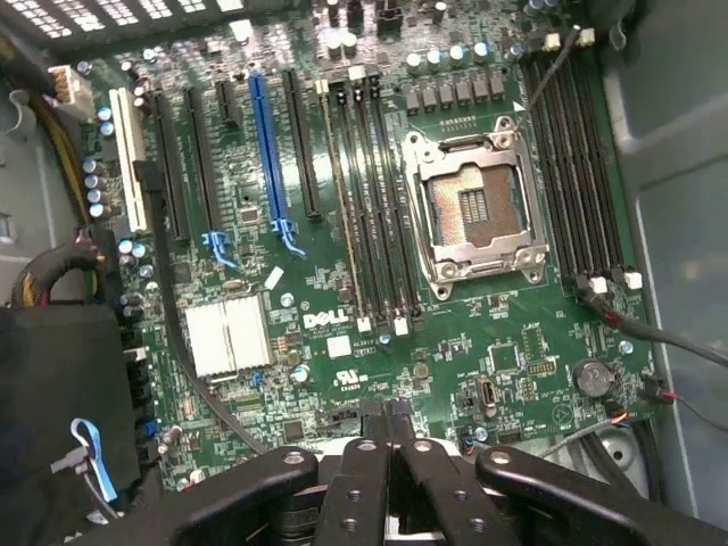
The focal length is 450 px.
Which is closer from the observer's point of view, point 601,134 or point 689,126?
point 689,126

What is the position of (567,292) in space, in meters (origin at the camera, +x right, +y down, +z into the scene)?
(0.124, 0.009, 0.270)

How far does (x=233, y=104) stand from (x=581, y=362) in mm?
262

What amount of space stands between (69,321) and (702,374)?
32.2 cm

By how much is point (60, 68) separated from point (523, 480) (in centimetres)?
30.7

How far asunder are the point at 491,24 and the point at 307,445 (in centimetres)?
28.2

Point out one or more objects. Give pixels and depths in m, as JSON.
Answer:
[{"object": "empty processor socket", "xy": [476, 204], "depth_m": 0.269}, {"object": "motherboard", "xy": [341, 341], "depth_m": 0.270}]

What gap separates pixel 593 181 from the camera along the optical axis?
0.271 meters

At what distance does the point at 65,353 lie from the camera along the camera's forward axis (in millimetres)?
204

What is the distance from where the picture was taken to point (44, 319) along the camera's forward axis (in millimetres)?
196

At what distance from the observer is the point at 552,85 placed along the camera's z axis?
26.9 cm

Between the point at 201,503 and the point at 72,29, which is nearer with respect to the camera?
the point at 201,503

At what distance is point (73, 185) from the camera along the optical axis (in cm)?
26.5

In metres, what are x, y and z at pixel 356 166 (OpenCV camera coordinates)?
(-0.004, -0.068, 0.271)

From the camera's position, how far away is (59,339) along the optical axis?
0.202 metres

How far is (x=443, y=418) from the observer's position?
0.269 metres

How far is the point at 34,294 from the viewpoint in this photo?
0.671 feet

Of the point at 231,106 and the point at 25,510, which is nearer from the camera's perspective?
the point at 25,510
